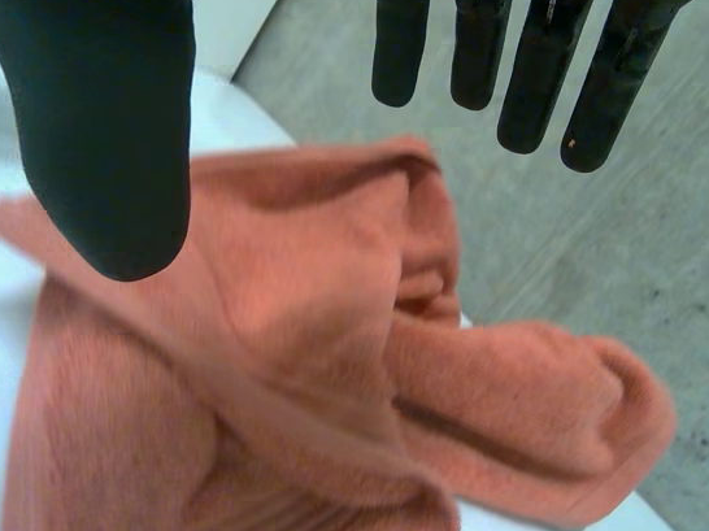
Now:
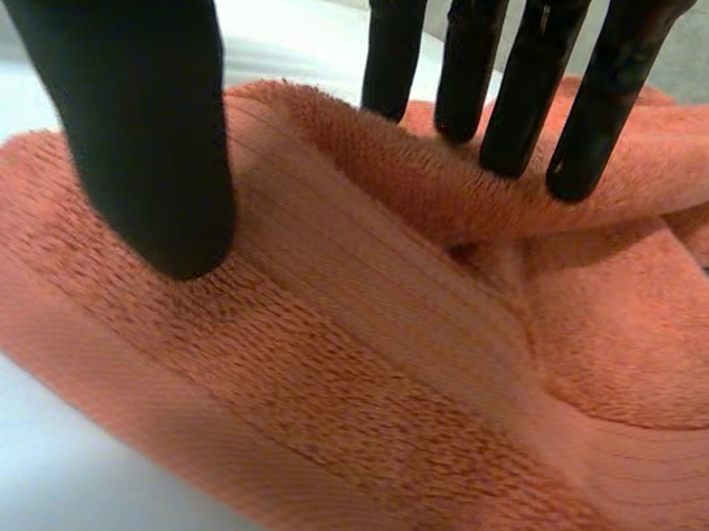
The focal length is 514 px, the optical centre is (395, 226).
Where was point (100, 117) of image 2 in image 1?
on the gripper
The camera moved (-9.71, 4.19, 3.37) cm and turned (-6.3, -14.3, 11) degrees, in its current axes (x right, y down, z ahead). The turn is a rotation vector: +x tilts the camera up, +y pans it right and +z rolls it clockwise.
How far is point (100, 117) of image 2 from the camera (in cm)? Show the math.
Match in image 1: it moves with the camera, so can't triangulate
Estimated depth ≈ 6.5 cm
